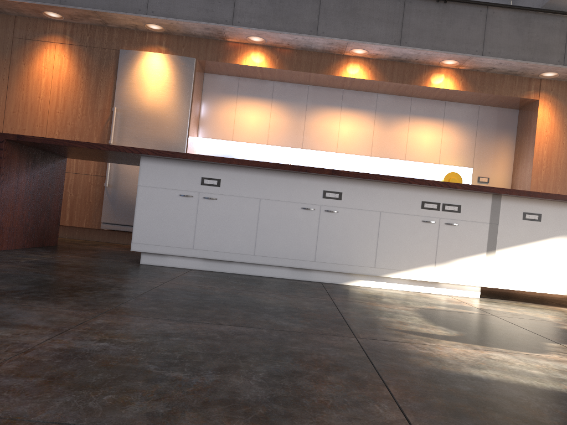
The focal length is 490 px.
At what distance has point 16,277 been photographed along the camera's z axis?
2800mm

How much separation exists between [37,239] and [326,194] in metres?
2.80

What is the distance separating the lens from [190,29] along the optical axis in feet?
19.6

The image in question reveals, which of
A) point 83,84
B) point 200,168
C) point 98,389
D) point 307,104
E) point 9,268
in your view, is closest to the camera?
point 98,389

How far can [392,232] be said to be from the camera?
4.20m

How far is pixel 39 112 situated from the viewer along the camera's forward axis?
20.2 ft

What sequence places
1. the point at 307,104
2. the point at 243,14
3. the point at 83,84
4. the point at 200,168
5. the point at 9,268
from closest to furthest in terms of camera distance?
the point at 9,268 < the point at 200,168 < the point at 243,14 < the point at 83,84 < the point at 307,104

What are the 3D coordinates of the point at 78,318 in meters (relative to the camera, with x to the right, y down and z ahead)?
(-0.90, 0.38, 1.97)

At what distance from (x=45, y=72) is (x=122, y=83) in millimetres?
979

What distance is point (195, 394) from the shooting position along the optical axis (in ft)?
4.15

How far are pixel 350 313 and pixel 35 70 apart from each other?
5.53m

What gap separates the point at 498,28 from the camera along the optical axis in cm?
589

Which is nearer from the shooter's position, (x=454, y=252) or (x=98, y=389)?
(x=98, y=389)

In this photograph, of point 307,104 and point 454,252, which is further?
point 307,104

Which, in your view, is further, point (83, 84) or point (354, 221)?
point (83, 84)

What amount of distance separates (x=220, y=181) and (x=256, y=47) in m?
2.85

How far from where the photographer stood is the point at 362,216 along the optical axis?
4.19 metres

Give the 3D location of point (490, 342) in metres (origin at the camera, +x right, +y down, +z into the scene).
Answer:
(0.89, 0.58, 2.36)

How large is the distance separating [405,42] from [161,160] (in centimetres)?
338

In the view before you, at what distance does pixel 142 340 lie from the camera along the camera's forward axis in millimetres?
1742

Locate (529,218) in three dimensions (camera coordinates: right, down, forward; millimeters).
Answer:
(1946, -43, 4247)

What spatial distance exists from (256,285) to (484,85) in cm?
451

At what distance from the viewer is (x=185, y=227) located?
13.5ft
